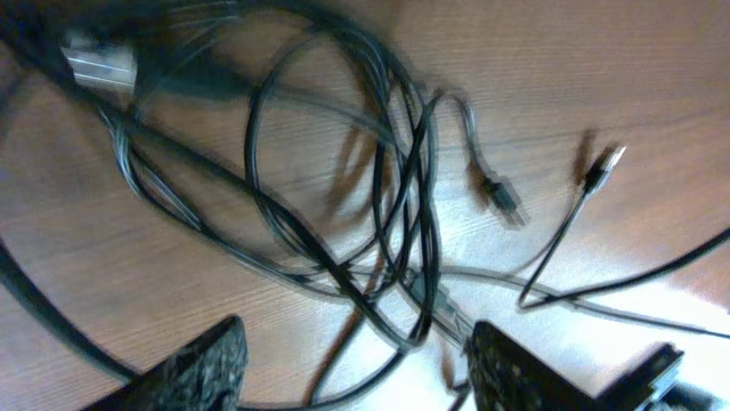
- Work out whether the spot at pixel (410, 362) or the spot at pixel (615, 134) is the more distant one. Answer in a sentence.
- The spot at pixel (615, 134) is more distant.
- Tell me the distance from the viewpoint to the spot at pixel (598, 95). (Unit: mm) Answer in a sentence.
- Its depth is about 227 millimeters.
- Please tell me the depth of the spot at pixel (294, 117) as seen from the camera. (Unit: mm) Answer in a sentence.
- I'd say 132 millimeters.
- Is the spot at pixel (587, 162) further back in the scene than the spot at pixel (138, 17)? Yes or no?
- Yes
